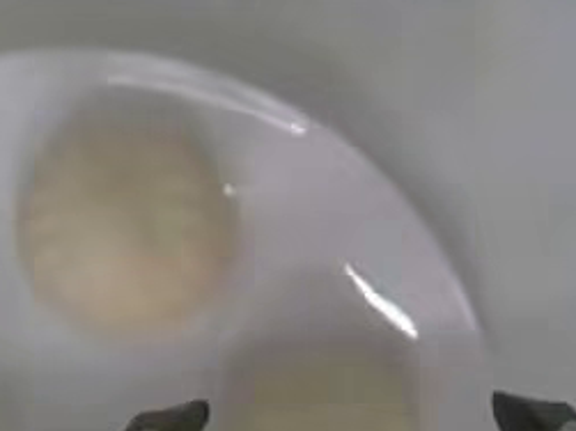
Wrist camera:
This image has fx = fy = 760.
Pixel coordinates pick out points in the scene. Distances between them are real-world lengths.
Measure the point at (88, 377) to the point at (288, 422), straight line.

I get 3.2 inches.

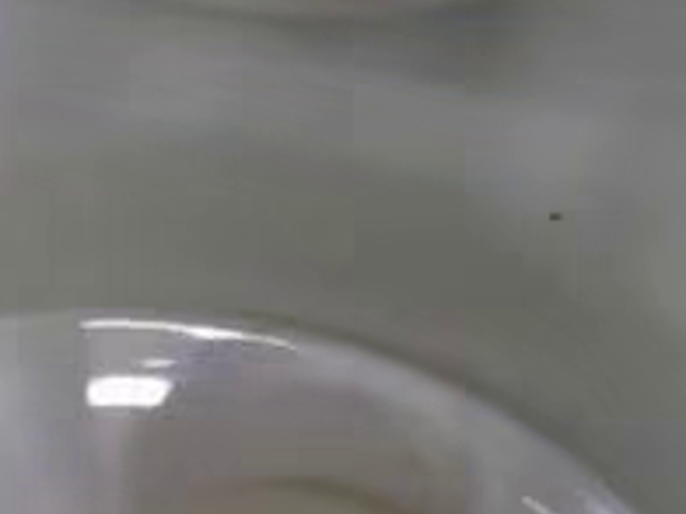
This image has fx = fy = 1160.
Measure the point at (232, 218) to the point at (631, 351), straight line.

I get 3.9 inches.

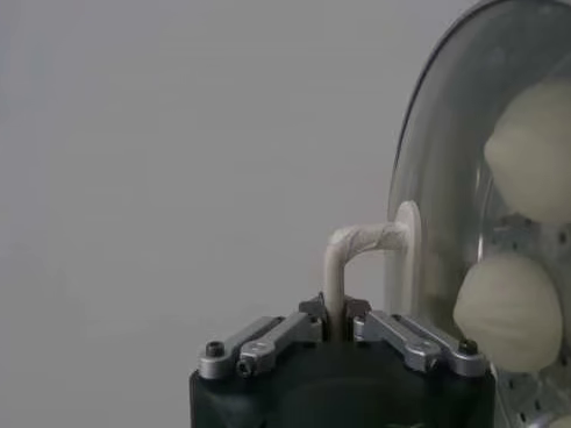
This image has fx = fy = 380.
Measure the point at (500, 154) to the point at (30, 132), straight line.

I get 23.8 inches.

